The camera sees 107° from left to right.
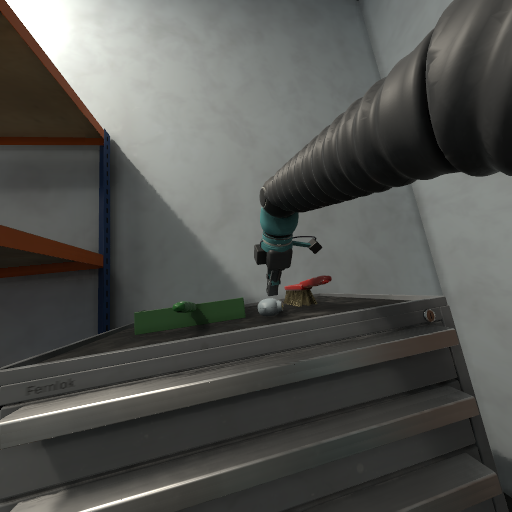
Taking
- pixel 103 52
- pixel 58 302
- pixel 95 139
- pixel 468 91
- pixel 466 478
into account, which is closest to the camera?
pixel 468 91

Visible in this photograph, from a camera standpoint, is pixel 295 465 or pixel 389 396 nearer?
pixel 295 465

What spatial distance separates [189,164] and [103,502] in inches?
35.30

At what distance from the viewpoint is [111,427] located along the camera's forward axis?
22.7 centimetres

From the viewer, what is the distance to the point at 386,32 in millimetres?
1020

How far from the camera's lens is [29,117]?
640mm

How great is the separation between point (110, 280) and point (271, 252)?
63.8cm

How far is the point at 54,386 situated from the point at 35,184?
2.798 feet

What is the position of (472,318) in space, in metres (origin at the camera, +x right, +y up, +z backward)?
(0.905, -0.261, -0.781)

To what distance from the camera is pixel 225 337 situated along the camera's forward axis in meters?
0.265

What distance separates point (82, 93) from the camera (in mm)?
784

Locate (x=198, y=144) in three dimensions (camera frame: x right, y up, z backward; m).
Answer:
(-0.254, 0.492, -0.824)

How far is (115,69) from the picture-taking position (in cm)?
82.8

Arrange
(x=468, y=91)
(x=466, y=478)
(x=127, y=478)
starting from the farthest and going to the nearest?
1. (x=466, y=478)
2. (x=127, y=478)
3. (x=468, y=91)

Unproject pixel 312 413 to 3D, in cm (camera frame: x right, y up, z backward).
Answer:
(8.0, -22.3, -26.5)

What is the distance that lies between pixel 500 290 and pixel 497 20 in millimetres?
1049

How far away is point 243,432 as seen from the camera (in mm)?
247

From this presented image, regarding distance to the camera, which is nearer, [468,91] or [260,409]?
[468,91]

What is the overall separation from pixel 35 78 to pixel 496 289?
5.494 ft

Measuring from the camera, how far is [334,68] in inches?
40.80

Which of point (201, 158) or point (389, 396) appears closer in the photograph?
point (389, 396)

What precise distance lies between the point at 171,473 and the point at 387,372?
0.320 metres

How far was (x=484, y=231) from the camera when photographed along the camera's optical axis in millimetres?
719
